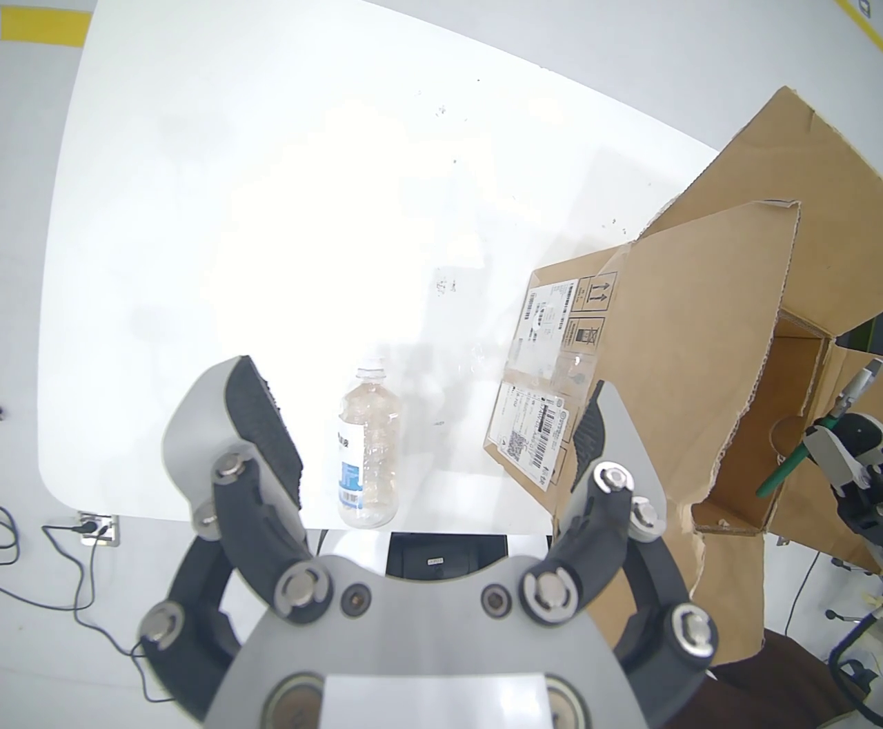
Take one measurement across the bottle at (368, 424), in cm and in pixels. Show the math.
Actual size ≈ 18.3 cm
Opposite edges: (366, 527), (370, 358)
Size in the image = √((370 - 366)² + (527 - 358)²) = 169 px
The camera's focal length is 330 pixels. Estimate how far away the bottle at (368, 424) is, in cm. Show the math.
Distance from the camera = focal length · actual size / size in the image = 330 · 18.3 / 169 = 35.7 cm
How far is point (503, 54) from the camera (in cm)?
36.5
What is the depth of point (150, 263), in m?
0.315
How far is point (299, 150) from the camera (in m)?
0.334
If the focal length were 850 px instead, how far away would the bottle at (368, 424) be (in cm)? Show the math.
Distance from the camera = focal length · actual size / size in the image = 850 · 18.3 / 169 = 92.0 cm
